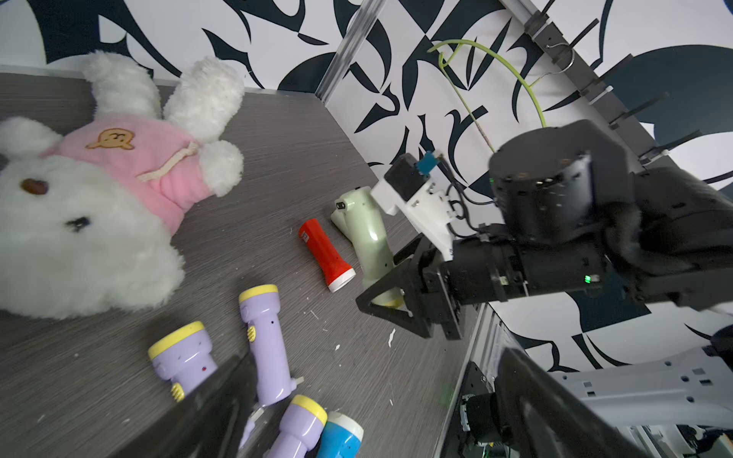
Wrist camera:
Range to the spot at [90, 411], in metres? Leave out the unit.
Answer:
0.217
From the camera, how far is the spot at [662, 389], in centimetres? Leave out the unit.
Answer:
30.1
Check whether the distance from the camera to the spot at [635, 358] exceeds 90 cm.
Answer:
No
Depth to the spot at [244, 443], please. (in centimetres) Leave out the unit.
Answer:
25.5
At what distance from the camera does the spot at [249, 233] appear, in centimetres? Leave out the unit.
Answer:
39.4
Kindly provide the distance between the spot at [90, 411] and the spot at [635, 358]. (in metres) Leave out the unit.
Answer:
0.934
